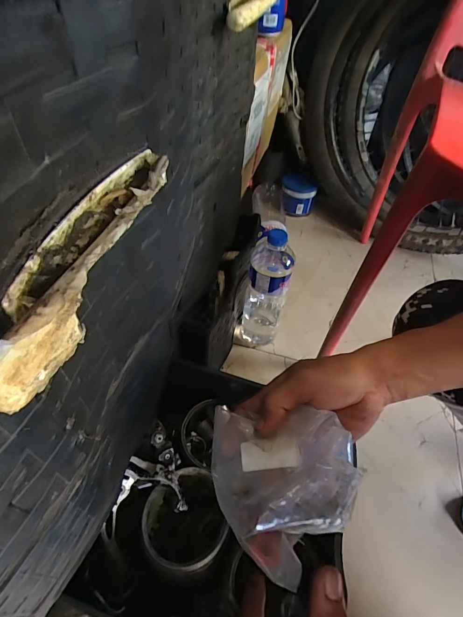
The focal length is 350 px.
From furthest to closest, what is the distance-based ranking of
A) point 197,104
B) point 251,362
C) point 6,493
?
point 251,362 → point 197,104 → point 6,493

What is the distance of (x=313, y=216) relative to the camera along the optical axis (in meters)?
1.039

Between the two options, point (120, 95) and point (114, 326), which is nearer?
point (120, 95)

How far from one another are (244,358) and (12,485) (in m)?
0.589

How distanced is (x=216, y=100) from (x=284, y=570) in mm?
414

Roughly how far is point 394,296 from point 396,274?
0.280 ft

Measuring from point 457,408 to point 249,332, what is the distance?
389mm

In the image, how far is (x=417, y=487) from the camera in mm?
578

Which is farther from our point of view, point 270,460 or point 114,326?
point 270,460

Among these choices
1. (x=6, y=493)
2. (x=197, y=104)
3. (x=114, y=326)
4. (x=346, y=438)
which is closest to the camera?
(x=6, y=493)

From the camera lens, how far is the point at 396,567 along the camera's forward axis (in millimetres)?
510

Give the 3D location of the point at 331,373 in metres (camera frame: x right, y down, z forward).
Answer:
(0.088, 0.057, 0.309)

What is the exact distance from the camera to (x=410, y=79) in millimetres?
977

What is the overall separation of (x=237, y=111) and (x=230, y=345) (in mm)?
428

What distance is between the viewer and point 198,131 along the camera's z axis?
13.39 inches

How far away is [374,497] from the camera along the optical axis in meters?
0.565

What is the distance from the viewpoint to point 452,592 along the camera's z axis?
492mm

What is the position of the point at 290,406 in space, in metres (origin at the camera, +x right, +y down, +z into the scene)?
(0.051, 0.085, 0.301)

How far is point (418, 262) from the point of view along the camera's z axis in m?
0.922

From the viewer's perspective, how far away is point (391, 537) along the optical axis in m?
0.534

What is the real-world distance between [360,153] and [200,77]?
2.429 ft

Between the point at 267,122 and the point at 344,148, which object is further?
the point at 344,148

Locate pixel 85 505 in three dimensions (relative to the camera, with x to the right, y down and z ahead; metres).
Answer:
(-0.128, 0.172, 0.306)
